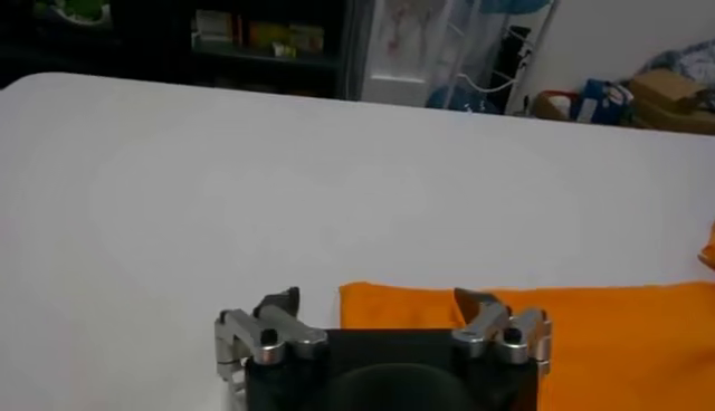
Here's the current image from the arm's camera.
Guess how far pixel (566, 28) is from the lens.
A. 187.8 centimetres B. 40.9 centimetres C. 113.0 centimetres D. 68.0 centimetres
A
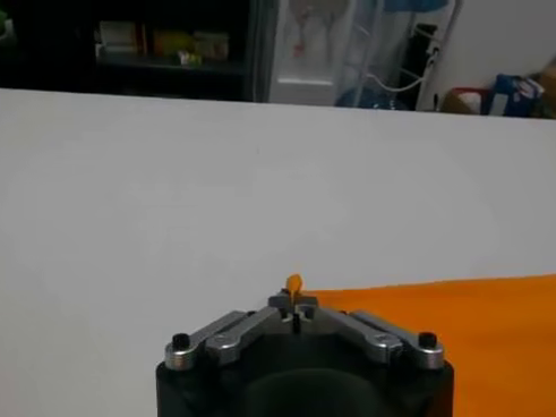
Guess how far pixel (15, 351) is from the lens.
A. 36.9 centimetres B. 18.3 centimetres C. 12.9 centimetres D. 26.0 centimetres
B
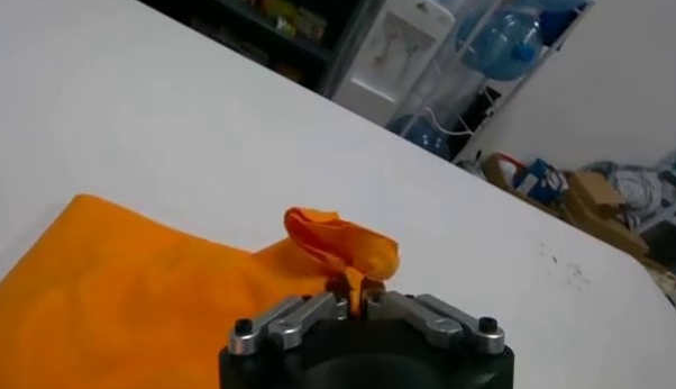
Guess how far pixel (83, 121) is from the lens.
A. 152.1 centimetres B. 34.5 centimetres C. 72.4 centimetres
B
